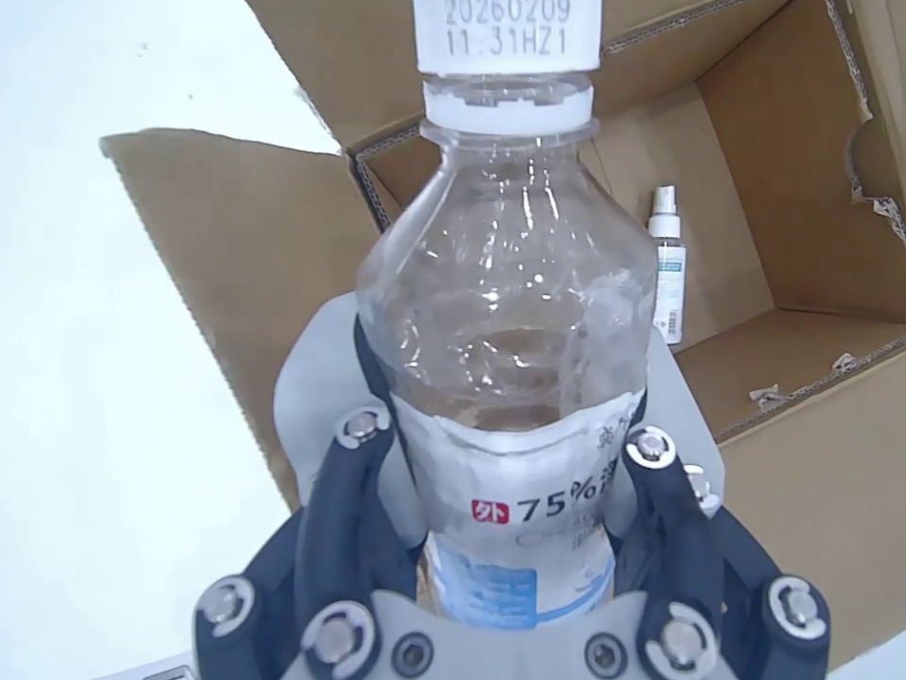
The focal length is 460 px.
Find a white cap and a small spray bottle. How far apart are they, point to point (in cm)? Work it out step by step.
White cap: pixel (503, 22), depth: about 6.9 cm
Small spray bottle: pixel (664, 224), depth: about 38.1 cm
Gap in the image plane: about 13.6 cm
Depth gap = 38.1 - 6.9 = 31.2 cm
Distance = sqrt(gap in the image plane^2 + depth gap^2) = sqrt(13.6^2 + 31.2^2) = 34.0 cm
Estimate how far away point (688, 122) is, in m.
0.394
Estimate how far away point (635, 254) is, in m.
0.087
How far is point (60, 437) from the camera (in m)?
0.361
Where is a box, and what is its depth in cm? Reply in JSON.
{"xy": [866, 147], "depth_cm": 26.9}
